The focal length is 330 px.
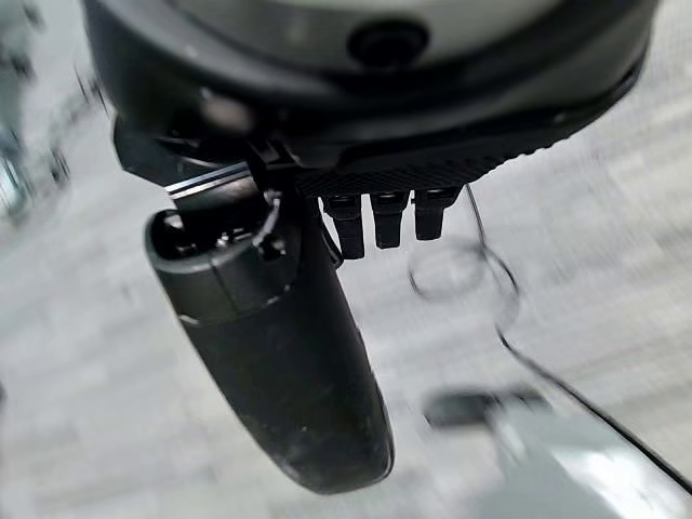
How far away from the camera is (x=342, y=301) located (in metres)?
0.082

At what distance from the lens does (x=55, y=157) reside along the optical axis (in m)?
1.015

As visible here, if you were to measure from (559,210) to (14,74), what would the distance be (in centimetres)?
181.4

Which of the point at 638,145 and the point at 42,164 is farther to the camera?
the point at 42,164

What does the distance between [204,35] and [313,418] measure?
0.275 feet

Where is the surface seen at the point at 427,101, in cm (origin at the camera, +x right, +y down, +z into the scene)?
(1.2, -2.5, 4.8)

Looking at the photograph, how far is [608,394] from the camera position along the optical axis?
0.526 meters

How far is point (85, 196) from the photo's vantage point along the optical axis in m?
0.933

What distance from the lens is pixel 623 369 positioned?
0.528 m

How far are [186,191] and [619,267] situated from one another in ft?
2.296

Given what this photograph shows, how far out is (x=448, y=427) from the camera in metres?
0.579

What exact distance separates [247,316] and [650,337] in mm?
700

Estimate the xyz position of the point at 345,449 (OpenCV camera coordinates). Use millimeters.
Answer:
(1, 51, 94)

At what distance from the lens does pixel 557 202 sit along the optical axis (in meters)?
0.593

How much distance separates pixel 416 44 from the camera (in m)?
0.044

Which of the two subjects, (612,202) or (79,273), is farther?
(79,273)

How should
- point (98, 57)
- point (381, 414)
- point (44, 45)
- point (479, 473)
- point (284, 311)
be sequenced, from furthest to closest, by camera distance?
1. point (44, 45)
2. point (479, 473)
3. point (381, 414)
4. point (284, 311)
5. point (98, 57)

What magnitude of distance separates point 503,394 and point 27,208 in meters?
1.396

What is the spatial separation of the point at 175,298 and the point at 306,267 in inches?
1.06

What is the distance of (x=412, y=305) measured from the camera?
0.630 metres

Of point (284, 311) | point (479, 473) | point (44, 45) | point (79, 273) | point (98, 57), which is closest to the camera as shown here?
point (98, 57)

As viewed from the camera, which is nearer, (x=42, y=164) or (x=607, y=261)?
(x=607, y=261)

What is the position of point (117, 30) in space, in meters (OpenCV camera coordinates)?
(-0.028, -0.030, 0.041)
